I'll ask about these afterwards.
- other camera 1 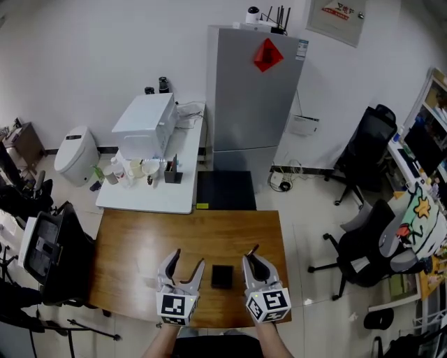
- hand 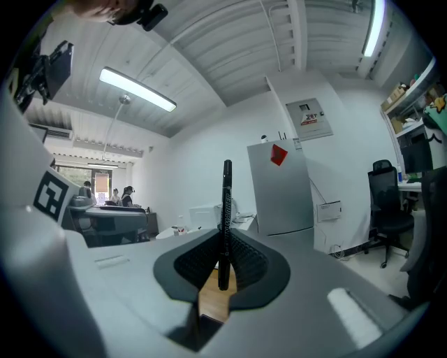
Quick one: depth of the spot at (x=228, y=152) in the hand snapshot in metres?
Roughly 1.67m
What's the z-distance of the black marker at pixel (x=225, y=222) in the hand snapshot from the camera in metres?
Roughly 0.10m
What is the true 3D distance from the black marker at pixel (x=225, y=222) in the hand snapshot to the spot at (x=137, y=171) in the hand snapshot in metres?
Roughly 4.83m
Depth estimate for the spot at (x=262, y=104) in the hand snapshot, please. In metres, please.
Roughly 1.46m
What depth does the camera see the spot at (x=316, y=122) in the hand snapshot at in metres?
Roughly 0.96m
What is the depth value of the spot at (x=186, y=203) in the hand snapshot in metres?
Roughly 2.03m
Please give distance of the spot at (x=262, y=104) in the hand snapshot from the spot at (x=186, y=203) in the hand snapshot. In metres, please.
Roughly 2.28m
